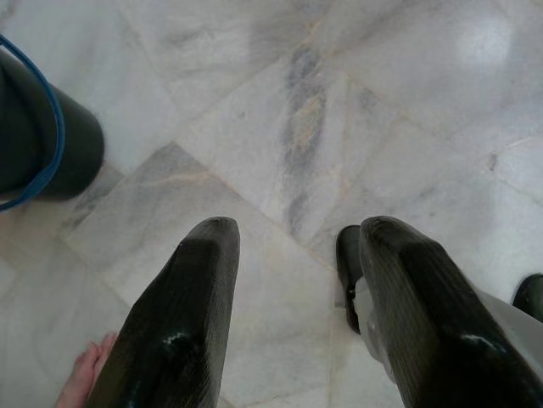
Question: Check whether the distance from the camera to the spot at 448,151 exceeds 1000 mm.
Answer: No.

Question: Give the depth of the spot at 16,237 relative to the camera.
Answer: Roughly 824 mm.

Question: I need the actual distance from the spot at 448,151 to the spot at 286,76, not the on-screen one.
Answer: Roughly 346 mm.

